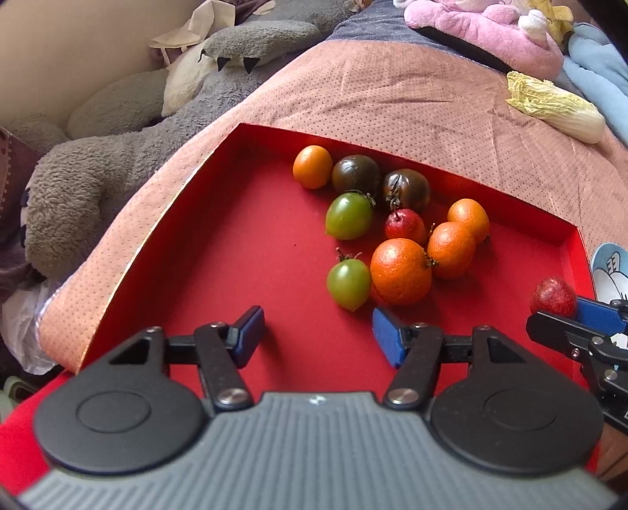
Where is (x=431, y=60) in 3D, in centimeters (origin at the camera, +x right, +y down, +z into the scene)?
(18.4, -29.6, 38.3)

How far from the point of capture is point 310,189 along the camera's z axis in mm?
228

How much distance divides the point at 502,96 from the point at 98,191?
0.769m

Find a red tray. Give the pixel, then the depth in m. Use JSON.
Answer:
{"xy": [219, 251], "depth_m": 0.193}

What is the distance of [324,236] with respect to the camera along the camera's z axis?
207 millimetres

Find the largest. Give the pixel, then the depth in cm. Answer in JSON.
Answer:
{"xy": [400, 270], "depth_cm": 15.7}

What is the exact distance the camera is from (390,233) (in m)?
0.187

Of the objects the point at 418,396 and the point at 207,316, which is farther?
the point at 207,316

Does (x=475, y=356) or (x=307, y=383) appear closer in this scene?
(x=475, y=356)

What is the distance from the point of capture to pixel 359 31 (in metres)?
0.514

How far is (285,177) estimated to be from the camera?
9.23 inches

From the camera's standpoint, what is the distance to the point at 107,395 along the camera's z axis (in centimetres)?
5.0

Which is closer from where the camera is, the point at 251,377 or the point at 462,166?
the point at 251,377

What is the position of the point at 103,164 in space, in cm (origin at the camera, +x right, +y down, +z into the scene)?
(-45.9, -16.5, 48.3)

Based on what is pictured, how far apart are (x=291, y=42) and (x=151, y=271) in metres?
0.749

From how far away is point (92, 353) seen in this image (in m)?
0.114

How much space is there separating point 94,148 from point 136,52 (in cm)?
61.2

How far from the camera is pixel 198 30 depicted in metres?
0.746

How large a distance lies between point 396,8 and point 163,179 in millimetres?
790

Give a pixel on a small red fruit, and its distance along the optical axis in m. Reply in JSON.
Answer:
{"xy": [405, 225], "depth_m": 0.181}
